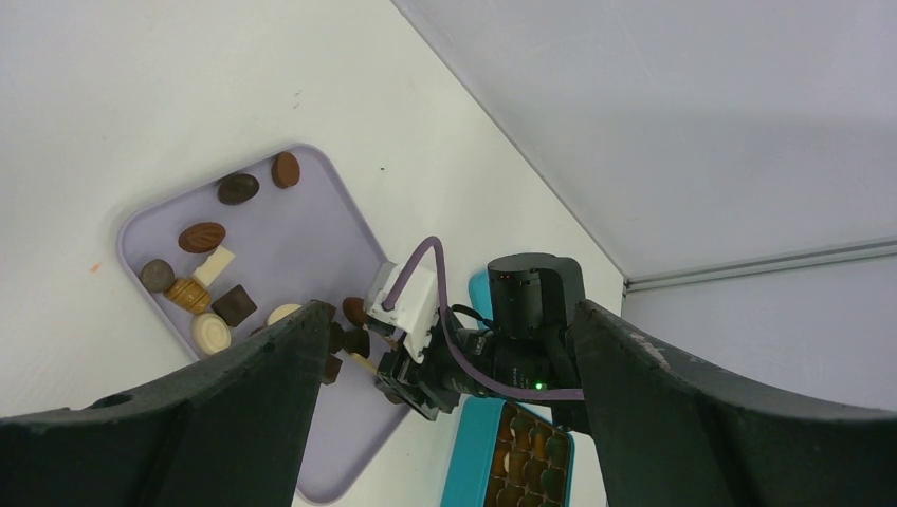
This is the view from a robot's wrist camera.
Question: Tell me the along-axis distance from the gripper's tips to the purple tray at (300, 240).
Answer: about 22 cm

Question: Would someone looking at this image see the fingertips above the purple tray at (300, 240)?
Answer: no

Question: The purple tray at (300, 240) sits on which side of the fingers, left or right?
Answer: left

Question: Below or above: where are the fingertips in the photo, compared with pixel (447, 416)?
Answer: above

